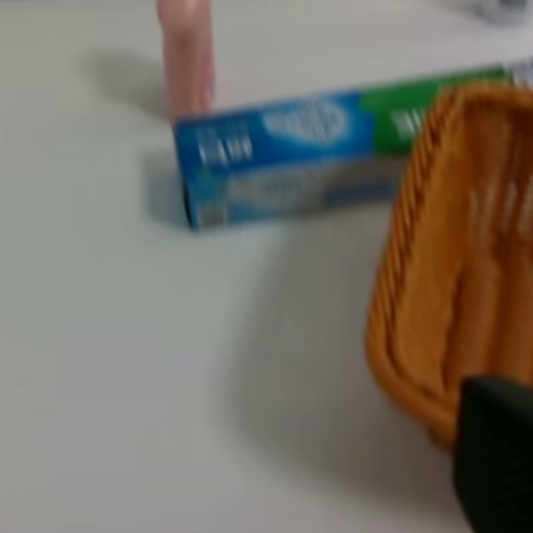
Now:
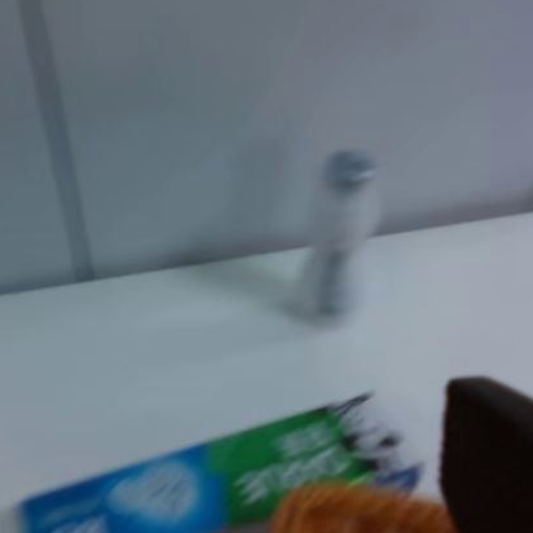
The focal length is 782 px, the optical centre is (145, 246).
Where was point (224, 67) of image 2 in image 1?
out of view
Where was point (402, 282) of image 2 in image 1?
out of view
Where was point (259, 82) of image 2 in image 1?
out of view
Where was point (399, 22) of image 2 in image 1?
out of view
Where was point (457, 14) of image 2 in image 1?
out of view
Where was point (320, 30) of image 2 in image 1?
out of view
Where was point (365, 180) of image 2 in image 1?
out of view
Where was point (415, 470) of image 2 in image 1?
out of view
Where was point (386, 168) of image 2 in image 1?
out of view
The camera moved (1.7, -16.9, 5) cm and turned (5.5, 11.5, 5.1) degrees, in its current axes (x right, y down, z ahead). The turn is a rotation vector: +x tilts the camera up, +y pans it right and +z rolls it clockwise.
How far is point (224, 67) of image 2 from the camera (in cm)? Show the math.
Match in image 1: out of view, so can't triangulate
Depth: about 56.6 cm
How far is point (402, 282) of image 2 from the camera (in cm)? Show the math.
Match in image 1: out of view, so can't triangulate
Depth: about 62.6 cm
